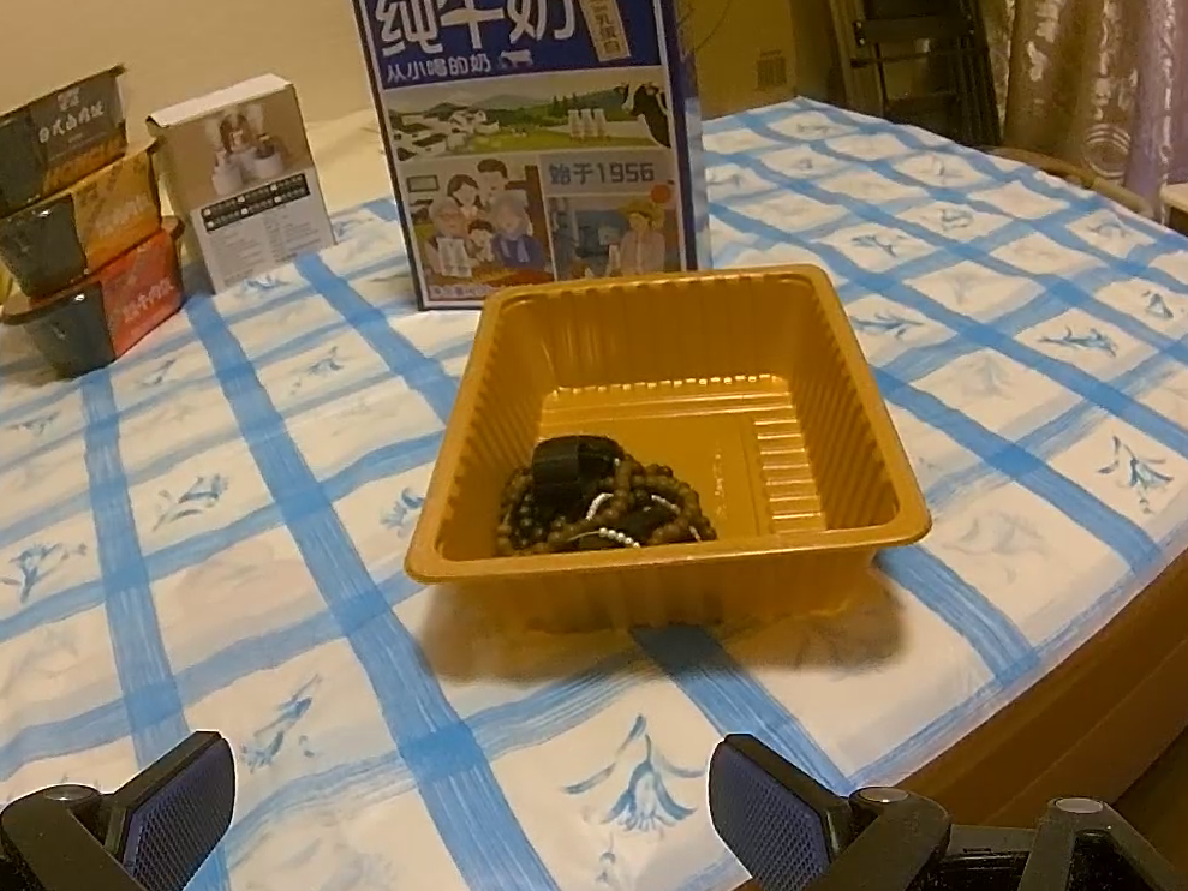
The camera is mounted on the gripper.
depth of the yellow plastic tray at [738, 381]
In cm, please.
54.0

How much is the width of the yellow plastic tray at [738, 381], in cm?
21.3

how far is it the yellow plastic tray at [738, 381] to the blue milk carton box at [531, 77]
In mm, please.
253

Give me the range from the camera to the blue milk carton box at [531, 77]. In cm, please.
56.3

